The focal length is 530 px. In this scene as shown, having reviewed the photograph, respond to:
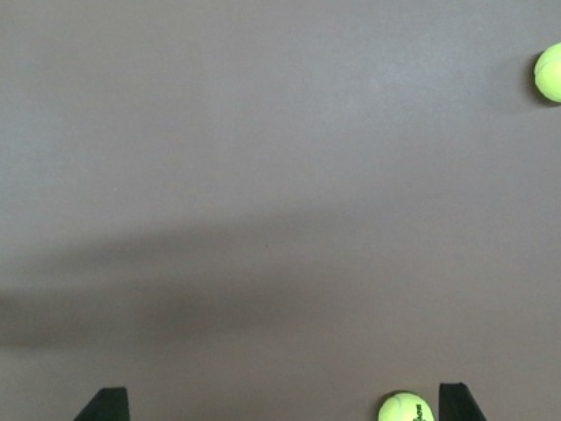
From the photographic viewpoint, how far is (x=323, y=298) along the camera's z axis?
661 mm

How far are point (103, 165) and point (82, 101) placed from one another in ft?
0.27

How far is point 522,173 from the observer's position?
613 millimetres

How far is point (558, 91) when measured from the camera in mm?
557

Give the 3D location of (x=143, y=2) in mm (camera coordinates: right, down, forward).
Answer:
(-161, -247, 629)

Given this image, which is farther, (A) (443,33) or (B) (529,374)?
(B) (529,374)

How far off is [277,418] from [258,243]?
23.4cm

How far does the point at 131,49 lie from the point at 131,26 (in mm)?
27

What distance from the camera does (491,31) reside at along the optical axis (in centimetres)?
59.3

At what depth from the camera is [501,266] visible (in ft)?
2.07

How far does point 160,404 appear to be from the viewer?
0.70 m

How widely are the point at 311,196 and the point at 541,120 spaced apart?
0.950ft

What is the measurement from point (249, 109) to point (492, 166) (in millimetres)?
301

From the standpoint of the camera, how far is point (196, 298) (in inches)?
26.66

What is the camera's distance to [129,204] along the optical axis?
667 mm

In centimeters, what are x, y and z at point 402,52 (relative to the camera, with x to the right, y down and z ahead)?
(14.4, -18.7, 60.7)

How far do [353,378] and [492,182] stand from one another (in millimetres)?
302

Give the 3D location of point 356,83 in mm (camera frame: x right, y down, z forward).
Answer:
(91, -151, 618)

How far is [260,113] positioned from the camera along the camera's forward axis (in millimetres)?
635

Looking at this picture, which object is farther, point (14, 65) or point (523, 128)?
point (14, 65)
